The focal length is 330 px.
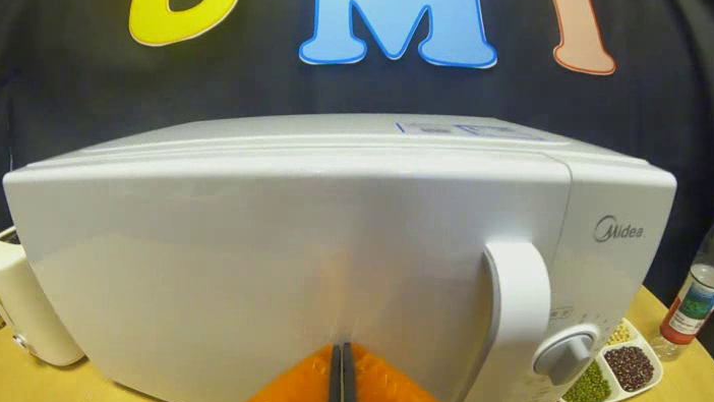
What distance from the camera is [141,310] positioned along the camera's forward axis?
14.0 centimetres

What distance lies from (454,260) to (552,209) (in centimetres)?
4.1

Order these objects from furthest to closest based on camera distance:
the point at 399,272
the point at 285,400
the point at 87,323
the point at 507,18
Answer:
the point at 507,18, the point at 87,323, the point at 399,272, the point at 285,400

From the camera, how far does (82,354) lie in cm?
23.6

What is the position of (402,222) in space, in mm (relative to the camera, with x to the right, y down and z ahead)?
(15, 8, 107)

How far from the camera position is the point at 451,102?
1.745ft

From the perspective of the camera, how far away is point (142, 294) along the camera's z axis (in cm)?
13.4

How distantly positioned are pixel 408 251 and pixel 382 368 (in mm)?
54

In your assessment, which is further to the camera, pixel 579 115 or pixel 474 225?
pixel 579 115

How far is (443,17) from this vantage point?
0.480m

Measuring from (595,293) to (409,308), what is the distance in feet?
0.277

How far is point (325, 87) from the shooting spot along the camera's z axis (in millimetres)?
536

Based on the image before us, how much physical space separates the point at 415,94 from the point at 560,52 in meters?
0.306

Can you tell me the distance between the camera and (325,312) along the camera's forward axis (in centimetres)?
12.5

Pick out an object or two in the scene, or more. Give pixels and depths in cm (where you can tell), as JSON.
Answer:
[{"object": "microwave", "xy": [338, 265], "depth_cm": 11.6}, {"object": "bottle", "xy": [700, 279]}, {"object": "handle", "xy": [516, 326]}, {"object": "toaster", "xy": [16, 299]}]

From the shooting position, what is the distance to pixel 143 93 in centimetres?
52.7

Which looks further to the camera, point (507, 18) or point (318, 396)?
point (507, 18)

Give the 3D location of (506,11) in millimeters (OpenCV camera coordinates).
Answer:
(269, -392, 461)
